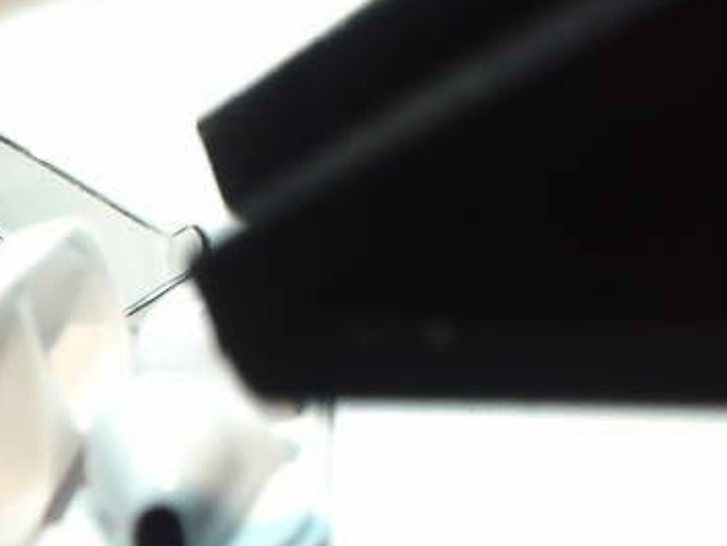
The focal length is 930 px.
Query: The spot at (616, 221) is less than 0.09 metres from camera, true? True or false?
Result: true
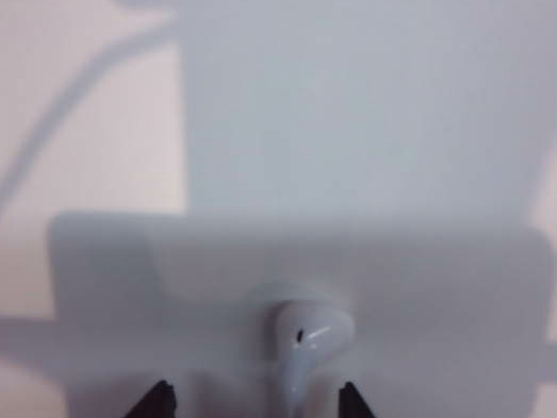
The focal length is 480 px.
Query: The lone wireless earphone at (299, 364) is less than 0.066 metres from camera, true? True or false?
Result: false
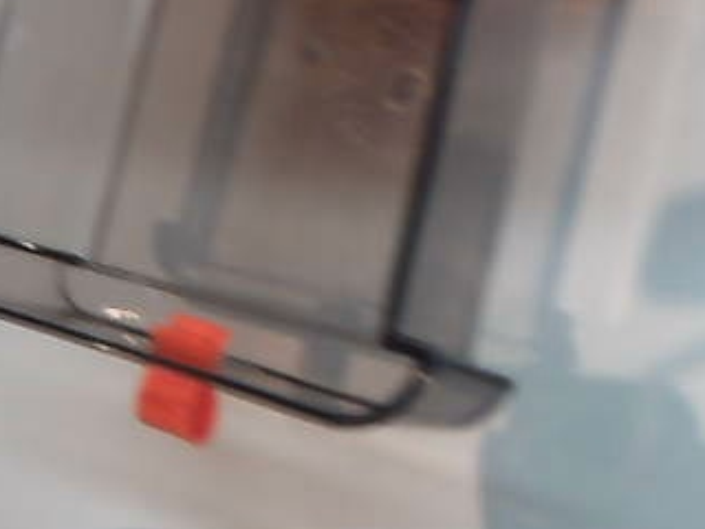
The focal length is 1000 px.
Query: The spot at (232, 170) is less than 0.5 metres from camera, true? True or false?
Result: true
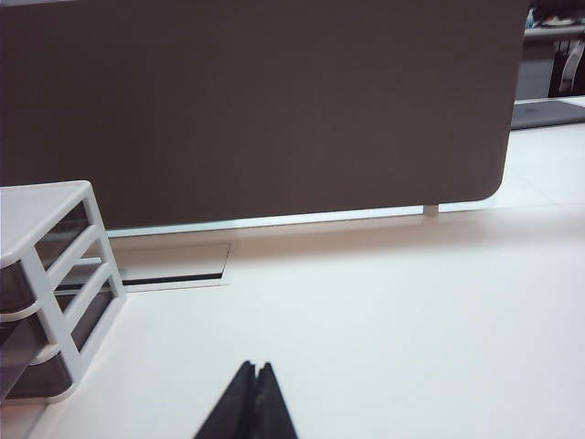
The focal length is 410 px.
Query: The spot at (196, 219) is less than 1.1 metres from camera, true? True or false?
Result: true
